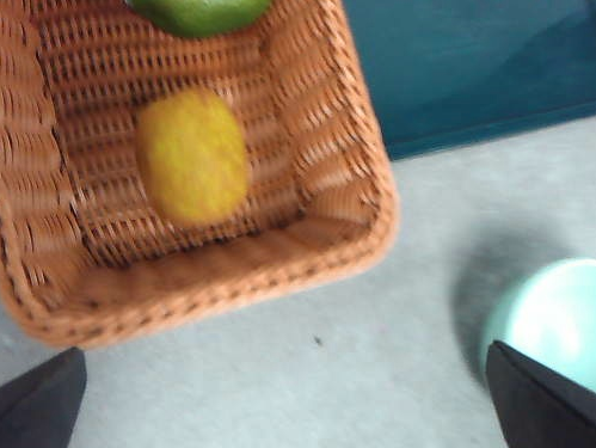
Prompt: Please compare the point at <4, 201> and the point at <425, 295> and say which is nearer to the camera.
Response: the point at <4, 201>

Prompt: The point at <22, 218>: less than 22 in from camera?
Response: Yep

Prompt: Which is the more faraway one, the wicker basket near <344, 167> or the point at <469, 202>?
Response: The point at <469, 202> lies farther out.

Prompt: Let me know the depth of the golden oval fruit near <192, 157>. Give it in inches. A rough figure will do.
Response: I'd estimate 11 in.

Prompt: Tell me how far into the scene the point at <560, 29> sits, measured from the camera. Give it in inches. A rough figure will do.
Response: Close to 16 in.

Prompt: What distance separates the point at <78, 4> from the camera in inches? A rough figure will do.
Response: Estimated at 12 in.

